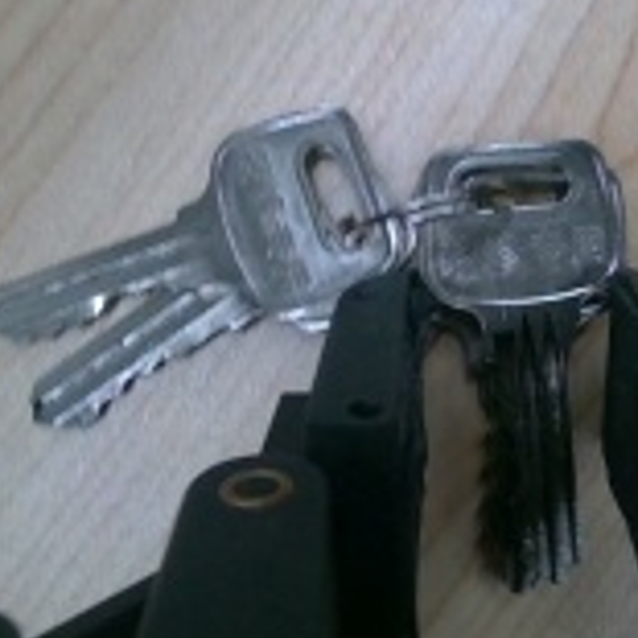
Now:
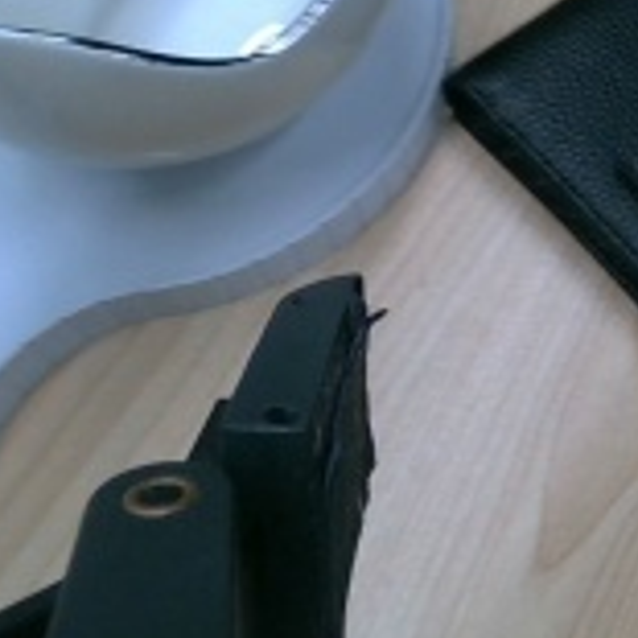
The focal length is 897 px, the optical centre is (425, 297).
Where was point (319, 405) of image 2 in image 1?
on the gripper
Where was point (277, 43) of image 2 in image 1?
out of view
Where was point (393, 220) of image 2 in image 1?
out of view
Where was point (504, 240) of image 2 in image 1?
out of view
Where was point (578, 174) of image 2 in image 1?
out of view
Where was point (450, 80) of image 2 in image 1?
out of view
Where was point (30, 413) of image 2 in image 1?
out of view
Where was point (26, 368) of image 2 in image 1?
out of view
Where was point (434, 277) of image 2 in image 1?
out of view
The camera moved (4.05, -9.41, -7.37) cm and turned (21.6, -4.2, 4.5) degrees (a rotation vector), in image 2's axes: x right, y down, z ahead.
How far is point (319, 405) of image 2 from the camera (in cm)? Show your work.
Same point in image 1: it moves with the camera, so can't triangulate
Estimated depth: about 8.0 cm
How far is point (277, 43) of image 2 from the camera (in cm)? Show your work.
Same point in image 1: out of view, so can't triangulate
Estimated depth: about 18.2 cm
